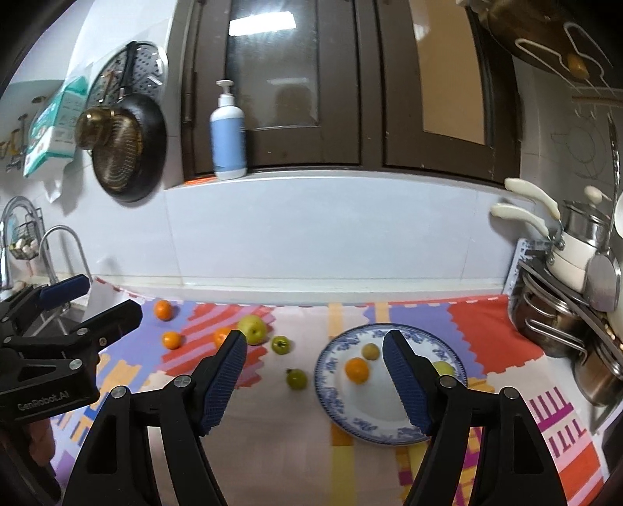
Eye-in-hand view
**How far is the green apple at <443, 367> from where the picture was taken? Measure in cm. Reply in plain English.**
That's 25.6 cm.

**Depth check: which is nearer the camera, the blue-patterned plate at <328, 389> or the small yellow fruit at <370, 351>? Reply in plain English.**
That would be the blue-patterned plate.

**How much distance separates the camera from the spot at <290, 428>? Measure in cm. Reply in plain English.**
Looks like 23.6 cm.

